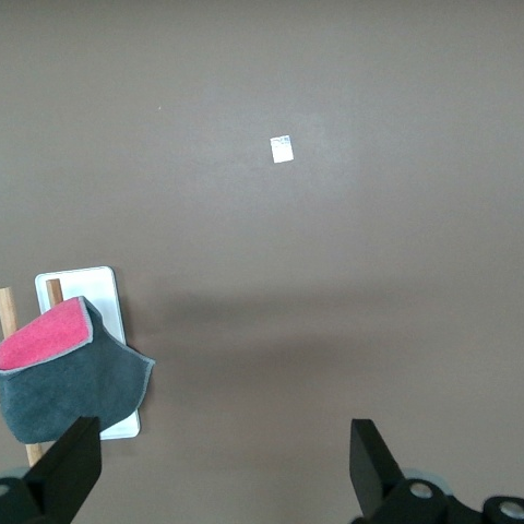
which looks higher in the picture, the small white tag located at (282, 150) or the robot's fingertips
the small white tag located at (282, 150)
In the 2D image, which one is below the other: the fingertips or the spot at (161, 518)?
the spot at (161, 518)
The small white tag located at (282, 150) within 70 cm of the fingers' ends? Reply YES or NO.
YES
